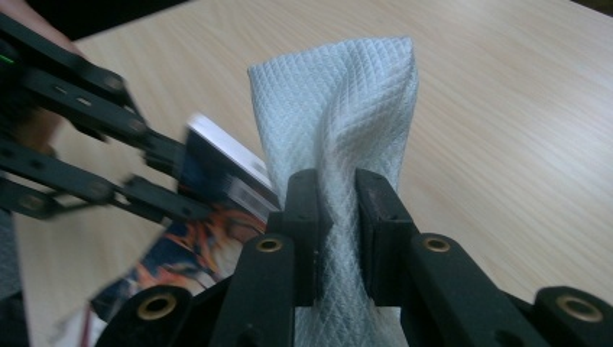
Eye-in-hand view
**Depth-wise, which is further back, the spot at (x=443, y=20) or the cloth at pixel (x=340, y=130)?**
spot at (x=443, y=20)

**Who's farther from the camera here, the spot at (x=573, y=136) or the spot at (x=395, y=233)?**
spot at (x=573, y=136)

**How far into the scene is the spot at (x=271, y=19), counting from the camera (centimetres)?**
36.7

